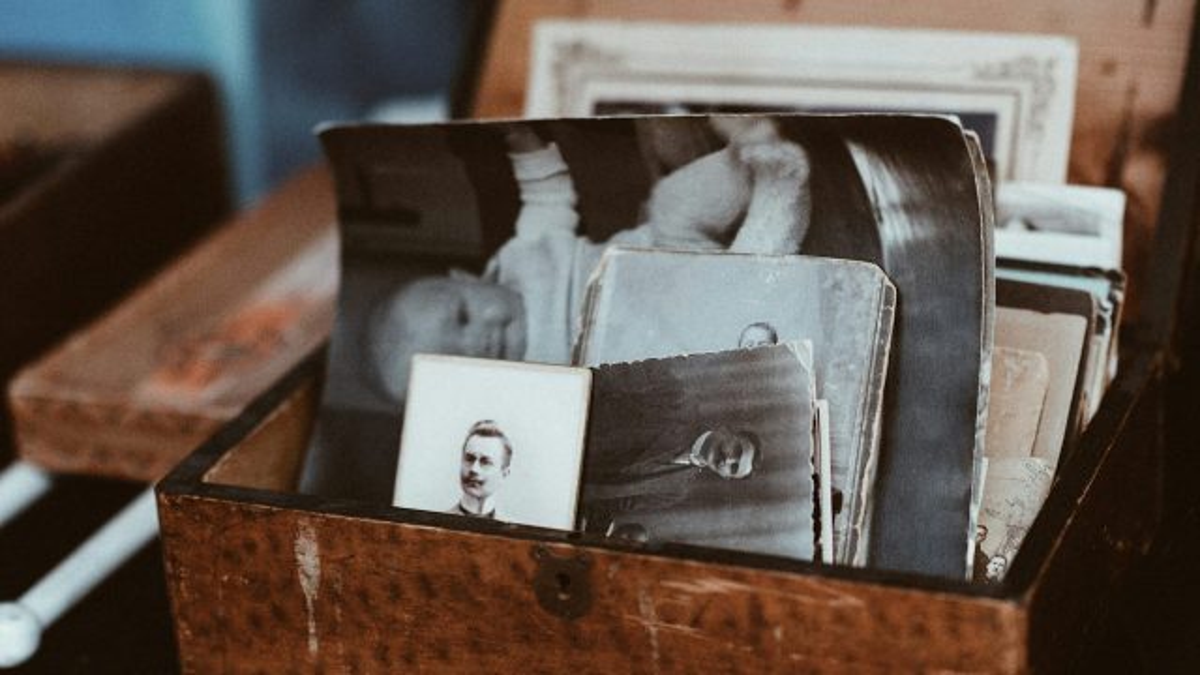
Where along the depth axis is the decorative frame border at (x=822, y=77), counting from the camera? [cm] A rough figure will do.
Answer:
82 cm
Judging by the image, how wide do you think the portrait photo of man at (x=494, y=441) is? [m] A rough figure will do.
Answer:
0.06 m
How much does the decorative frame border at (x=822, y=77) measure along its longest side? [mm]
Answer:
211 mm
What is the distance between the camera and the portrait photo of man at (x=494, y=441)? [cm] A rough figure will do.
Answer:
70 cm
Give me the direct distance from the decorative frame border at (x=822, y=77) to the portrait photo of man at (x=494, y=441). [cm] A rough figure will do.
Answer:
22 cm
